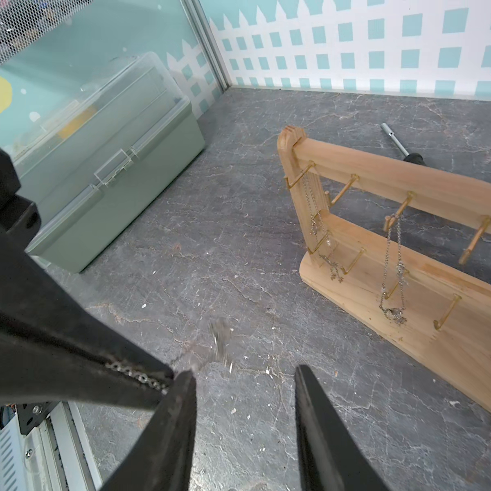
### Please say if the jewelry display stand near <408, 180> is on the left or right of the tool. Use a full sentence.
In this image, the jewelry display stand near <408, 180> sits on the gripper's right.

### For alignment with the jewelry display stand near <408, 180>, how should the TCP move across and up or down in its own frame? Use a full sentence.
To line the gripper up with the jewelry display stand near <408, 180> in its own frame, it should move 0.109 m right and 0.038 m up.

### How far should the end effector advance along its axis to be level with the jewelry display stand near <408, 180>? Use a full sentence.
The fingertips would come level with the jewelry display stand near <408, 180> after a forward move of 0.117 m.

